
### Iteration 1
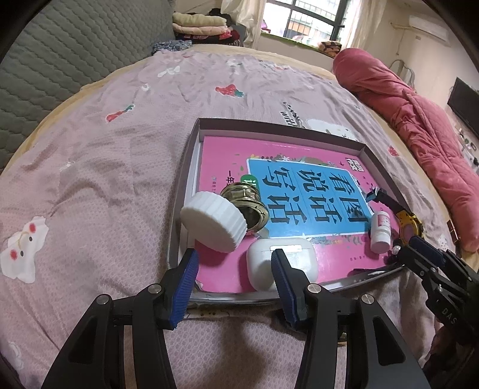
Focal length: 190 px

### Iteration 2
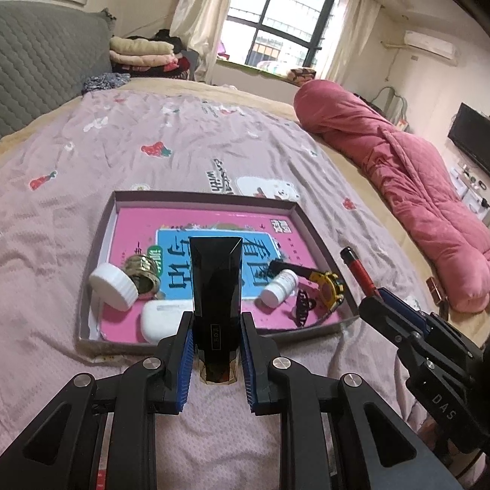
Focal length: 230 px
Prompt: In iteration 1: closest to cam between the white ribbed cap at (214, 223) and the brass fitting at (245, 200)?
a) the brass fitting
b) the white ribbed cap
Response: b

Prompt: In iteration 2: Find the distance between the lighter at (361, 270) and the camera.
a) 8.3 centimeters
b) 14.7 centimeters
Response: b

